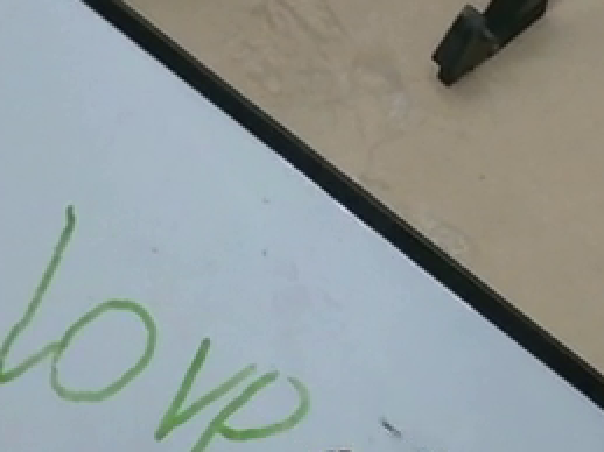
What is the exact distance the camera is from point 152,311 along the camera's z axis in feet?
0.742

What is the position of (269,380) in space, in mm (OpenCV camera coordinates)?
(-8, 37, 217)

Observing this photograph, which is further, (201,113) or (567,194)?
(567,194)

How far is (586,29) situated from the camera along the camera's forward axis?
0.477m

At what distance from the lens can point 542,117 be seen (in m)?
0.451

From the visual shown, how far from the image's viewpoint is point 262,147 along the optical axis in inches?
8.75

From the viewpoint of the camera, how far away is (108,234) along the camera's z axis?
0.231 meters

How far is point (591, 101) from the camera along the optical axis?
452 mm

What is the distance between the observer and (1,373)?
0.235 meters

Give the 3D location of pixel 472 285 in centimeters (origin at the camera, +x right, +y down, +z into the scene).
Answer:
(3.9, 1.3, 20.6)

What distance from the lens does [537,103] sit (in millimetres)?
455

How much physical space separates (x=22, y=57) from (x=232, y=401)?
9.9 cm

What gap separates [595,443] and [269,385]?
77 mm

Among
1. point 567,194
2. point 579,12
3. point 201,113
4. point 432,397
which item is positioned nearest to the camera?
point 432,397

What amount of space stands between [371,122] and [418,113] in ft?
0.077

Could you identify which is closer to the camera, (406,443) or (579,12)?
(406,443)

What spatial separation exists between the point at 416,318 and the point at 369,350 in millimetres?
13

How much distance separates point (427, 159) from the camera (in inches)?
17.54

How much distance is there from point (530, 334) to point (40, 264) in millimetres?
121

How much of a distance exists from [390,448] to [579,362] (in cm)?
4.7

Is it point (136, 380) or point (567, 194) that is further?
point (567, 194)

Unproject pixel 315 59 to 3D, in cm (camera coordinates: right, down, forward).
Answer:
(0.8, -8.3, 48.6)

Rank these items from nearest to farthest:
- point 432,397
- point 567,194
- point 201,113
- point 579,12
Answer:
1. point 432,397
2. point 201,113
3. point 567,194
4. point 579,12
